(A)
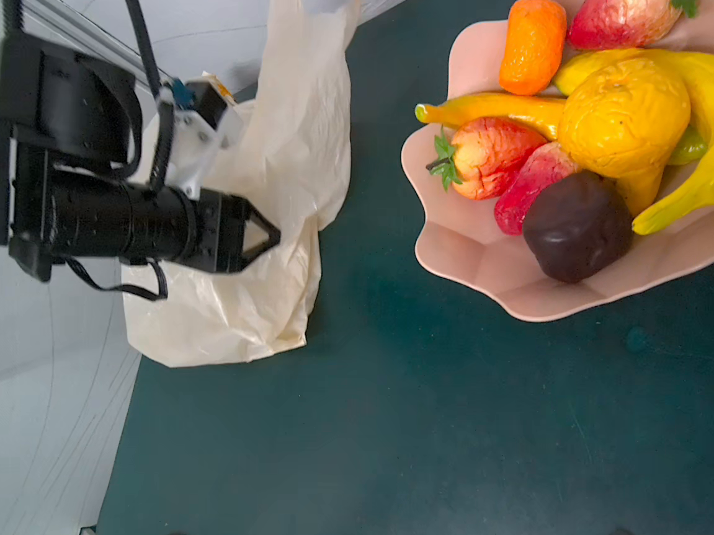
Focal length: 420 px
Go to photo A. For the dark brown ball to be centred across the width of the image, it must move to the left.
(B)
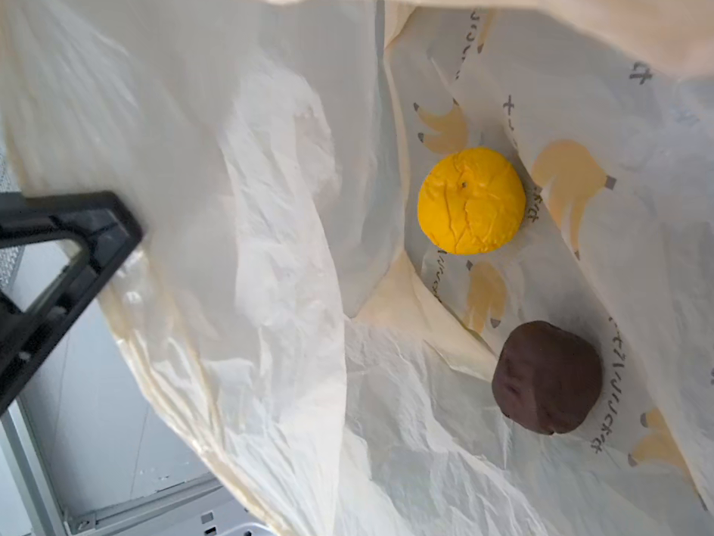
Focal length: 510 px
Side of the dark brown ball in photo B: right.
